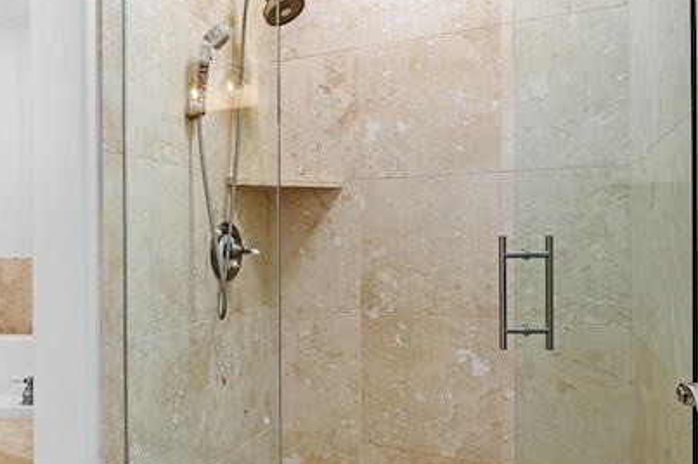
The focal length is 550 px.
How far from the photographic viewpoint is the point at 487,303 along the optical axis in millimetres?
1792

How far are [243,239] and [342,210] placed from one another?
0.67 metres

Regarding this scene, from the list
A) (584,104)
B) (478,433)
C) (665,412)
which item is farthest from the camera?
(478,433)

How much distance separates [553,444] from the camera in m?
1.35

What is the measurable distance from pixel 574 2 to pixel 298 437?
1608 mm

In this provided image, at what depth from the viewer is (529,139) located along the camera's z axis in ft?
4.70

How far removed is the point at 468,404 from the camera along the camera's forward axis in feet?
5.97

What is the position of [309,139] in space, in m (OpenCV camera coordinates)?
(-0.15, -0.34, 1.99)

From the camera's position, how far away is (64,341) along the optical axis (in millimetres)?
1151

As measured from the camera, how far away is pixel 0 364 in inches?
95.3

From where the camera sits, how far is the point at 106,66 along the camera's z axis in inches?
45.3

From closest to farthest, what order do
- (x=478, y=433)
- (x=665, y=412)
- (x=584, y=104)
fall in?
(x=665, y=412), (x=584, y=104), (x=478, y=433)

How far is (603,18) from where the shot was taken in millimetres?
1108

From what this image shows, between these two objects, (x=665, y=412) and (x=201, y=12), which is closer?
(x=665, y=412)

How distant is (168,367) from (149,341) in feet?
0.25

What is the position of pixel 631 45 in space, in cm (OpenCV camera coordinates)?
(50, -34, 105)

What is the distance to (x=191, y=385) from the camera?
1.27m

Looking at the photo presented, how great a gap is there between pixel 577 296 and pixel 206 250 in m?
0.81

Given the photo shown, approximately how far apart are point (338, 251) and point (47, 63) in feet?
3.70

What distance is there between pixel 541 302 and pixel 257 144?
744 mm

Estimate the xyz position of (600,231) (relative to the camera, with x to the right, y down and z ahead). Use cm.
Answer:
(48, 0, 114)

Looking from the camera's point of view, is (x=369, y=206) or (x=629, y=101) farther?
(x=369, y=206)

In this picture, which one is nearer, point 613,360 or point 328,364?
point 613,360
